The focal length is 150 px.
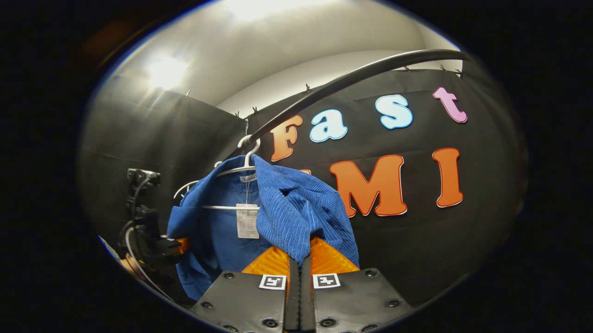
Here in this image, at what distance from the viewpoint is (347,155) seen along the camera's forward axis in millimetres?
765

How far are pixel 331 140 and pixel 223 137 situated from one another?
36.59 inches

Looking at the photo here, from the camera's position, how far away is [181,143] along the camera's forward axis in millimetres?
828

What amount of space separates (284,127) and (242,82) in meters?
2.389

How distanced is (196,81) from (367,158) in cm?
350.6

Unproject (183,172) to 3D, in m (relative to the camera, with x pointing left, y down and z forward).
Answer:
(0.792, 0.021, 0.810)

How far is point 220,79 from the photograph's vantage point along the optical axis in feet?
7.195

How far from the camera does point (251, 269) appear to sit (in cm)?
7.5

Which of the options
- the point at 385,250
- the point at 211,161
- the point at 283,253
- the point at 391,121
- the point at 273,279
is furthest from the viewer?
the point at 211,161

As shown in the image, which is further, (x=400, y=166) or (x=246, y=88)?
(x=246, y=88)

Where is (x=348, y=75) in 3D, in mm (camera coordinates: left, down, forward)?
(-62, -133, 141)

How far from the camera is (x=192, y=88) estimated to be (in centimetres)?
220.3

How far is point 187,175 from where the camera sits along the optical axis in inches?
32.95

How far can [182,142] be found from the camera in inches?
32.89

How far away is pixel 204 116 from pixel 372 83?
1.399 meters

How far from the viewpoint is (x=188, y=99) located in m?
0.905

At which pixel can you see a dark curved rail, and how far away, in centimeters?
(352,77), 14.0 centimeters

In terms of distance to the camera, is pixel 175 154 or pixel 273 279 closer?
pixel 273 279
